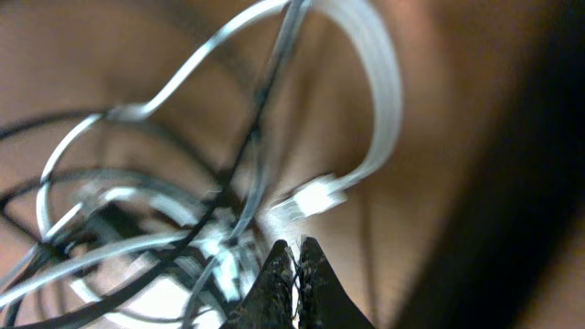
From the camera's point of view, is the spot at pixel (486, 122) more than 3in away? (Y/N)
Y.
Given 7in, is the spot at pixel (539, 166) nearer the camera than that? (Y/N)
Y.
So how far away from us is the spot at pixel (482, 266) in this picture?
In this image, the depth of the spot at pixel (482, 266) is roughly 5.1in.
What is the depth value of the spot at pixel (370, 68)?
From the lens, the spot at pixel (370, 68) is about 5.2in away.
